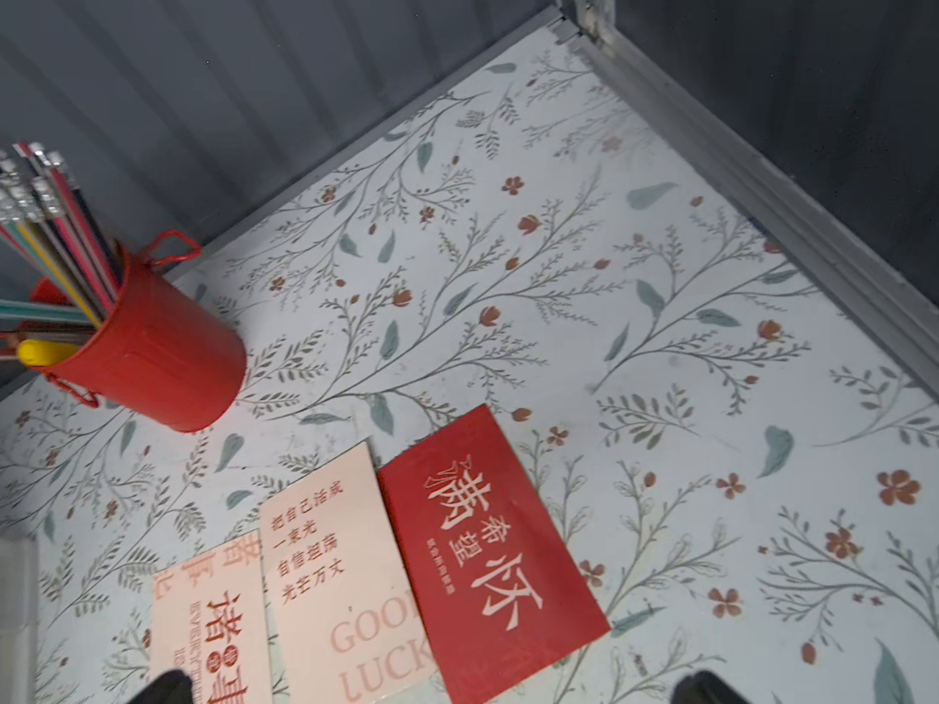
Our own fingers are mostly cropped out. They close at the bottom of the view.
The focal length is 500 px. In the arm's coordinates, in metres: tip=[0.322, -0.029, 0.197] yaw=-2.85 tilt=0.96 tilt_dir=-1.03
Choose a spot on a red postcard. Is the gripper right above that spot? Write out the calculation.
Red postcard: pixel (510, 611)
Where the gripper would land: (566, 688)
Gap right in the image ≈ -0.026 m
Gap up in the image ≈ 0.035 m
Image right, in the arm's axes = (cos(yaw), sin(yaw)) = (cos(-2.85), sin(-2.85)) = (-0.958, -0.287)
Image up, in the arm's axes = (-sin(yaw), cos(yaw)) = (0.287, -0.958)
Move = gap right × image right + gap up × image up = -0.026 × (-0.958, -0.287) + 0.035 × (0.287, -0.958) = (0.035, -0.026) m
New position = tip + move = (0.322, -0.029) + (0.035, -0.026) = (0.357, -0.055) m
Length of the move = √(0.035² + (-0.026)²) = 0.044 m
Lined up (within 0.02 m)? 0.044 ≥ 0.02, so no
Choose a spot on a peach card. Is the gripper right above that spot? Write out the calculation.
Peach card: pixel (353, 641)
Where the gripper would land: (566, 688)
Gap right in the image ≈ -0.123 m
Gap up in the image ≈ 0.022 m
Image right, in the arm's axes = (cos(yaw), sin(yaw)) = (cos(-2.85), sin(-2.85)) = (-0.958, -0.287)
Image up, in the arm's axes = (-sin(yaw), cos(yaw)) = (0.287, -0.958)
Move = gap right × image right + gap up × image up = -0.123 × (-0.958, -0.287) + 0.022 × (0.287, -0.958) = (0.124, 0.014) m
New position = tip + move = (0.322, -0.029) + (0.124, 0.014) = (0.446, -0.015) m
Length of the move = √(0.124² + 0.014²) = 0.125 m
Lined up (within 0.02 m)? 0.125 ≥ 0.02, so no
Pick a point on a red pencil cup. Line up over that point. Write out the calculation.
Red pencil cup: pixel (162, 359)
Where the gripper would land: (566, 688)
Gap right in the image ≈ -0.245 m
Gap up in the image ≈ 0.186 m
Image right, in the arm's axes = (cos(yaw), sin(yaw)) = (cos(-2.85), sin(-2.85)) = (-0.958, -0.287)
Image up, in the arm's axes = (-sin(yaw), cos(yaw)) = (0.287, -0.958)
Move = gap right × image right + gap up × image up = -0.245 × (-0.958, -0.287) + 0.186 × (0.287, -0.958) = (0.288, -0.108) m
New position = tip + move = (0.322, -0.029) + (0.288, -0.108) = (0.610, -0.137) m
Length of the move = √(0.288² + (-0.108)²) = 0.308 m
Lined up before moving (within 0.02 m)? 0.308 ≥ 0.02, so no
